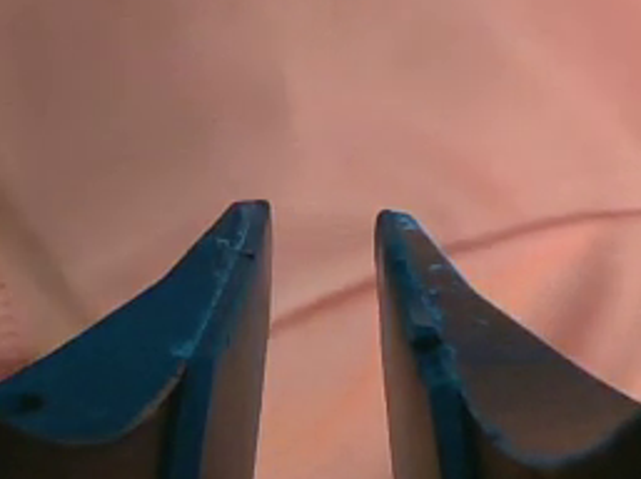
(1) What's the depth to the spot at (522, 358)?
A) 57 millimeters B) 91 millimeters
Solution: B)
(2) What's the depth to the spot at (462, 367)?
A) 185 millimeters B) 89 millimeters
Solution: B)
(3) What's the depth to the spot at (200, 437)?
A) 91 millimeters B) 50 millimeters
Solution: A)
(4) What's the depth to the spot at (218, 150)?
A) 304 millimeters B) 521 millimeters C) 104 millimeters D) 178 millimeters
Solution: D)
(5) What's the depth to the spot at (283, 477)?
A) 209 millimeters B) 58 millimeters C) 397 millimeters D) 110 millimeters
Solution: A)
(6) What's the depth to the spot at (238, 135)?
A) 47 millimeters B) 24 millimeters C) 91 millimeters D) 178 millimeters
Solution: D)
